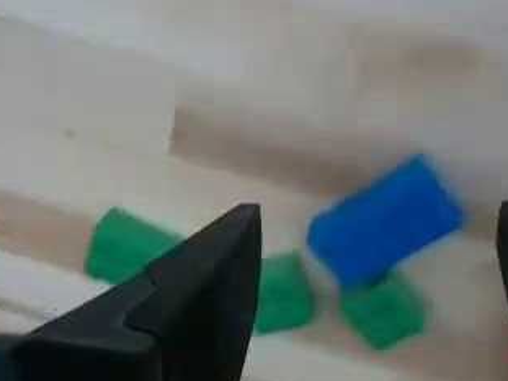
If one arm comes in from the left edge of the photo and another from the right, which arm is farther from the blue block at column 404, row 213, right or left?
left
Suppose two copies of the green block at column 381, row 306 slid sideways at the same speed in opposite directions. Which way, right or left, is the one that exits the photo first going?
right
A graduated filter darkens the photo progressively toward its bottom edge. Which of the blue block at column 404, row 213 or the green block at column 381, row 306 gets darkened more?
the green block
